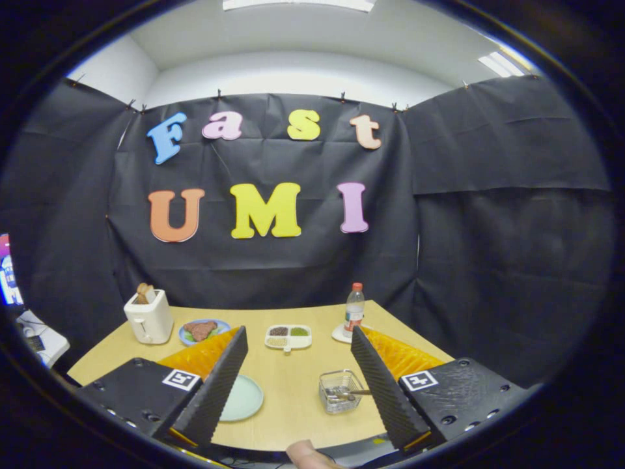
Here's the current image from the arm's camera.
Operator: checking depth order, pixel [299, 161] or the bottle @ [354, 309] nearer the camera?
Robot: the bottle @ [354, 309]
Operator: Find the distance between the toaster @ [148, 317] and the camera. A rough figure will do. Write numbers in words.
Robot: four hundred forty-three millimetres
Operator: For this image, determine the depth of pixel [379, 158]. A rough figure will do. Write numbers in words.
Robot: one thousand one hundred twelve millimetres
Operator: How far off is the divided dish @ [288, 337] from whoever took this picture? A rough figure will do. Write numbers in words.
Robot: six hundred thirty-nine millimetres
Operator: Work out how far the table @ [288, 371] is from the camera's viewpoint. A rough figure will do. Write numbers in words.
Robot: four hundred sixty-two millimetres
Operator: I'm checking: pixel [253, 295] further than 2300 millimetres from the camera?
Robot: no
